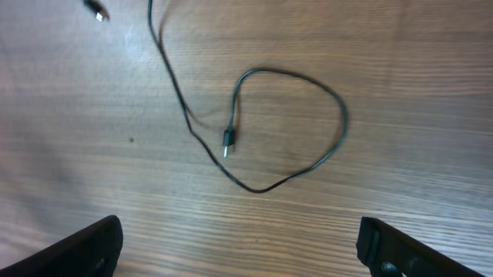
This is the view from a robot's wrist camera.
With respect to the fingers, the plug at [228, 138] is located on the left.
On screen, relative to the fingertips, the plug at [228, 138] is higher.
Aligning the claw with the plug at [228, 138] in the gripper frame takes 0.7 in to the left and 1.5 in down.
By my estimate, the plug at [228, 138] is 10.4 in from the camera.
